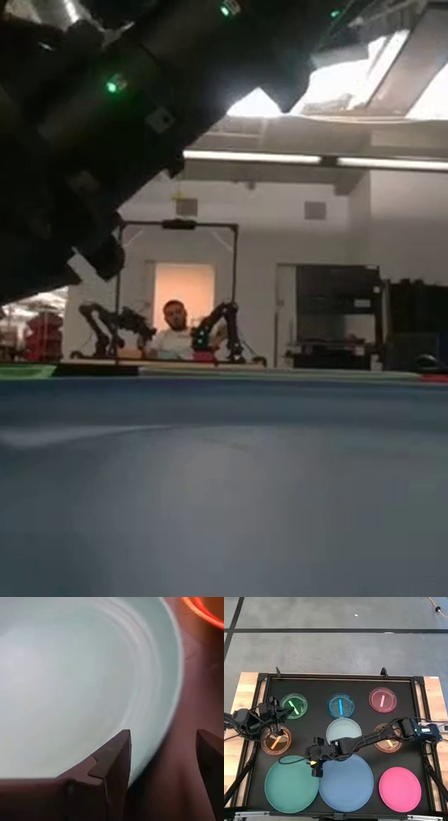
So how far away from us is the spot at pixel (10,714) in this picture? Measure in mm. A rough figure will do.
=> 159
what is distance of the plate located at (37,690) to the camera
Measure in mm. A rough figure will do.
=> 162
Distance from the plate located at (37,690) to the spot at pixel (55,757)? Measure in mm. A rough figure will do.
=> 55
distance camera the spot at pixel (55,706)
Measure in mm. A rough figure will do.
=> 152
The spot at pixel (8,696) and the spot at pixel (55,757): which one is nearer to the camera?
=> spot at pixel (55,757)
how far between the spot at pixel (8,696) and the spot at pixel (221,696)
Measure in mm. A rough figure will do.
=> 164
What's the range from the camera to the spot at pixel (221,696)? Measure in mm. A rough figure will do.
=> 147
